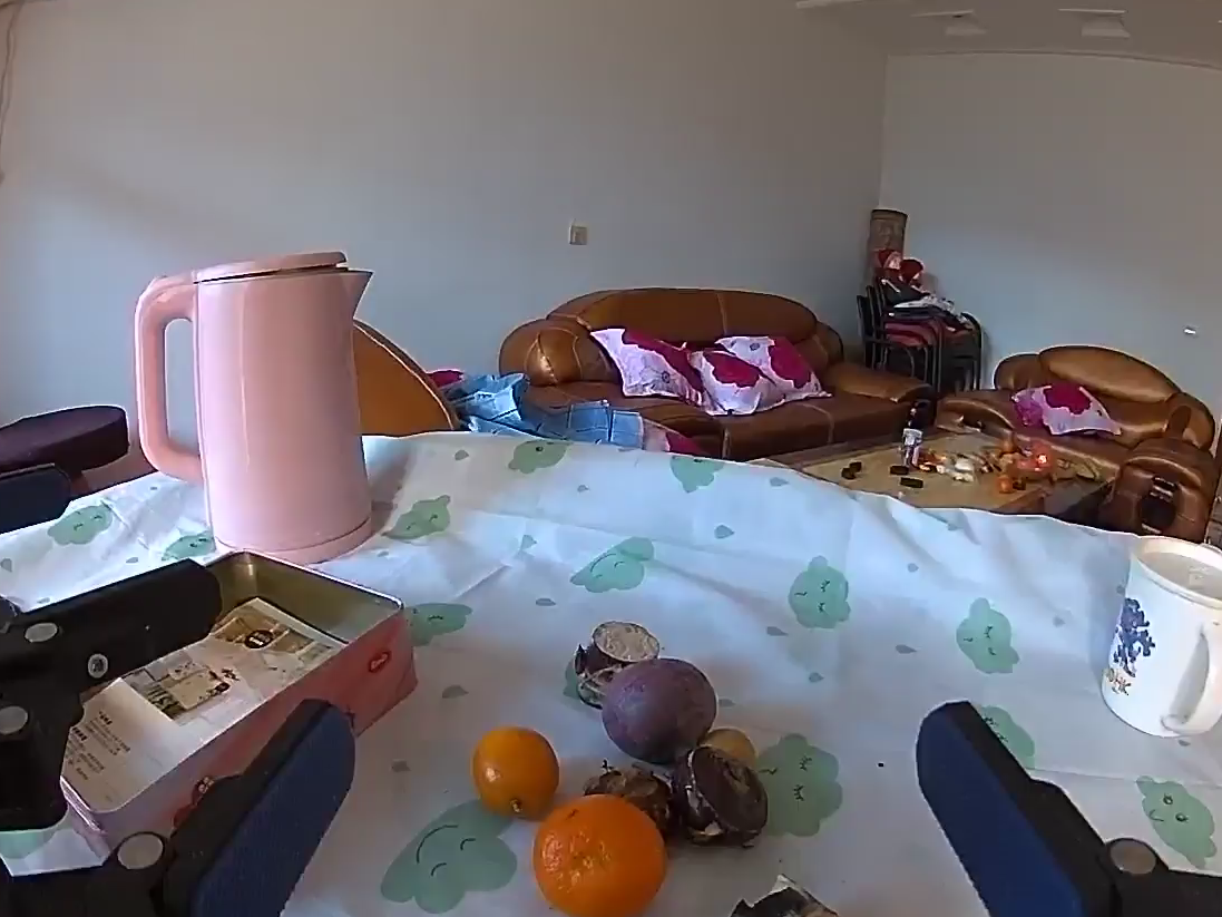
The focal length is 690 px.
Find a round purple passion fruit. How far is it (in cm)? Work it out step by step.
Position in the image: (658, 709)
Edges: (611, 740), (703, 675)
Size in the image = √((703 - 611)² + (740 - 675)²) = 113 px
Real size ≈ 5.0 cm
Depth = focal length × real size / size in the image = 690 × 5.0 / 113 = 30.5 cm
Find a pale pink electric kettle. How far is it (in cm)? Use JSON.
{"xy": [281, 452], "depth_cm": 45.1}
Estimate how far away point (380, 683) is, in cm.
31.6
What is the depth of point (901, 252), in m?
4.25
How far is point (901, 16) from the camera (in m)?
3.16
